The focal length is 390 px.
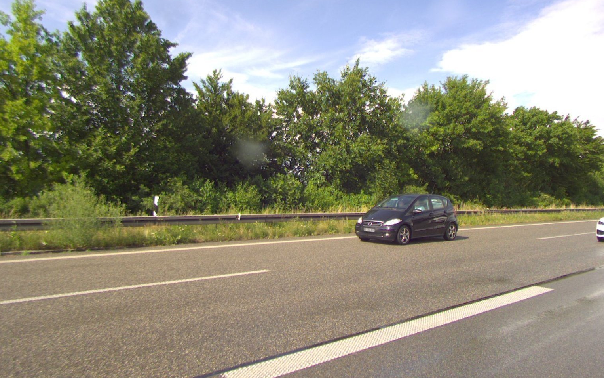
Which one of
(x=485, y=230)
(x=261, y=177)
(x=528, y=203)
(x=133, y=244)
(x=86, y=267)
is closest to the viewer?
(x=86, y=267)

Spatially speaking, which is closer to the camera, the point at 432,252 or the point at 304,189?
the point at 432,252

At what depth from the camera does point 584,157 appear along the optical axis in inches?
1501

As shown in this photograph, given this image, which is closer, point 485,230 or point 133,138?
point 133,138

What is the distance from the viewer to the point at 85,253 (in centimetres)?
926

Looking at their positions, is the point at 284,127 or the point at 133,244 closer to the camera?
the point at 133,244

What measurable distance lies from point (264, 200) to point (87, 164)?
305 inches

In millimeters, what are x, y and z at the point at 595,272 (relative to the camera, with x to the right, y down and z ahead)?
(5802, 1595, 7850)

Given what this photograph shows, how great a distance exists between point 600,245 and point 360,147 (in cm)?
1157

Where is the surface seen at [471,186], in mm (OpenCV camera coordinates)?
(12656, -140, 29702)

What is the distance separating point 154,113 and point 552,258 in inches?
567

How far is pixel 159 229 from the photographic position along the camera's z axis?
11.7 m

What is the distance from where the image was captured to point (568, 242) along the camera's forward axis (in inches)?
506

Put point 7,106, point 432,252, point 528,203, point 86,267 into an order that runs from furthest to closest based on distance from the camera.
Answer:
1. point 528,203
2. point 7,106
3. point 432,252
4. point 86,267

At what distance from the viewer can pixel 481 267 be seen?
8.24 meters

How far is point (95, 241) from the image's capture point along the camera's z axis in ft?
34.9

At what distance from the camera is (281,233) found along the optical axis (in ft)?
46.7

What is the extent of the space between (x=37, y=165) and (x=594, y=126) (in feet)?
152

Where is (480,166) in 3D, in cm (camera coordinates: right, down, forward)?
(1348, -162, 2999)

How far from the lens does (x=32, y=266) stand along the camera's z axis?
299 inches

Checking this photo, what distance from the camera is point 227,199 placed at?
55.8 ft

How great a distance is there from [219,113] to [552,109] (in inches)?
1257

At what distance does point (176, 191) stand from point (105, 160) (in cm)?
268
